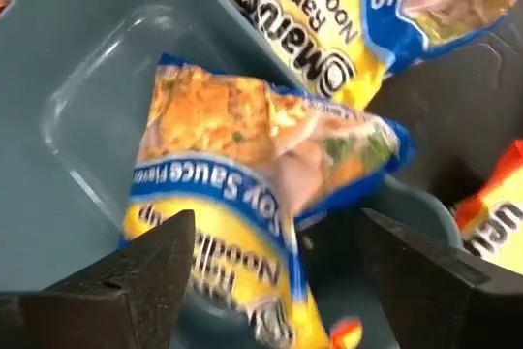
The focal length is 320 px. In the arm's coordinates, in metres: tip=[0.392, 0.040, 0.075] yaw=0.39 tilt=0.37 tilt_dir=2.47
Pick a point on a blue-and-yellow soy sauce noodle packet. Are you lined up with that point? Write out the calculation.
Blue-and-yellow soy sauce noodle packet: pixel (256, 184)
Where the gripper would land: (283, 226)
Offset right in the picture ≈ -0.010 m
Offset up in the picture ≈ 0.014 m
Picture right, in the arm's axes = (cos(yaw), sin(yaw)) = (cos(0.39), sin(0.39)) = (0.925, 0.380)
Picture up, in the arm's axes = (-sin(yaw), cos(yaw)) = (-0.380, 0.925)
Move = offset right × picture right + offset up × picture up = -0.010 × (0.925, 0.380) + 0.014 × (-0.380, 0.925) = (-0.015, 0.009) m
Goal = tip + move = (0.392, 0.040) + (-0.015, 0.009) = (0.377, 0.049) m
Distance to move = √((-0.015)² + 0.009²) = 0.017 m
Lined up (within 0.02 m)? 0.017 < 0.02, so yes
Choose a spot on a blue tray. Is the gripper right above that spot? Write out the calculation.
Blue tray: pixel (63, 145)
Where the gripper would land: (283, 226)
Offset right in the picture ≈ -0.136 m
Offset up in the picture ≈ 0.031 m
Picture right, in the arm's axes = (cos(yaw), sin(yaw)) = (cos(0.39), sin(0.39)) = (0.925, 0.380)
Picture up, in the arm's axes = (-sin(yaw), cos(yaw)) = (-0.380, 0.925)
Move = offset right × picture right + offset up × picture up = -0.136 × (0.925, 0.380) + 0.031 × (-0.380, 0.925) = (-0.138, -0.023) m
Goal = tip + move = (0.392, 0.040) + (-0.138, -0.023) = (0.254, 0.017) m
Distance to move = √((-0.138)² + (-0.023)²) = 0.140 m
Lined up (within 0.02 m)? 0.140 ≥ 0.02, so no
